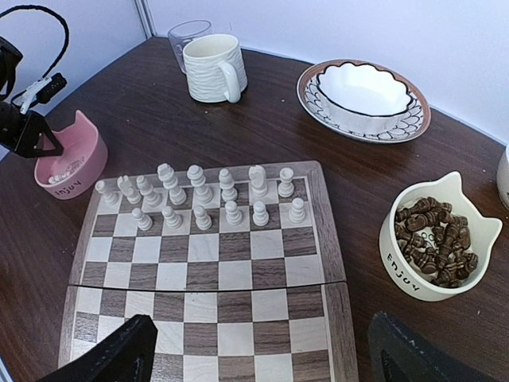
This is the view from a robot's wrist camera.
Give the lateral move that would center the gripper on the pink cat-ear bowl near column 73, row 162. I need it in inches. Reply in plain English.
The sideways correction needed to align the end effector with the pink cat-ear bowl near column 73, row 162 is 11.8in left.
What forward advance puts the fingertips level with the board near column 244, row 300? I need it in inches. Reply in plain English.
The approach-axis offset between the TCP and the board near column 244, row 300 is 4.0in.
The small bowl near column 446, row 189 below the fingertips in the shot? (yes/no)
No.
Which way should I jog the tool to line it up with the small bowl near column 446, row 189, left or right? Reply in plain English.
Aligning the TCP with the small bowl near column 446, row 189 requires a shift to the right.
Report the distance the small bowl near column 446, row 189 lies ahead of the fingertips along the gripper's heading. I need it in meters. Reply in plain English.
The forward offset of the small bowl near column 446, row 189 from the gripper's fingertips along the gripper's pointing direction is 0.171m.
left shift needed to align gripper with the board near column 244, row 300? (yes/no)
Yes
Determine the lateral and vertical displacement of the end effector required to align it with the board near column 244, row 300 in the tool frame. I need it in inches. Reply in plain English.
In the gripper's own frame, pointing the fingers straight at the board near column 244, row 300 calls for a shift of 0.6in left and 3.6in down.
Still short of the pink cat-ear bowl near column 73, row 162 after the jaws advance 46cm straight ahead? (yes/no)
No
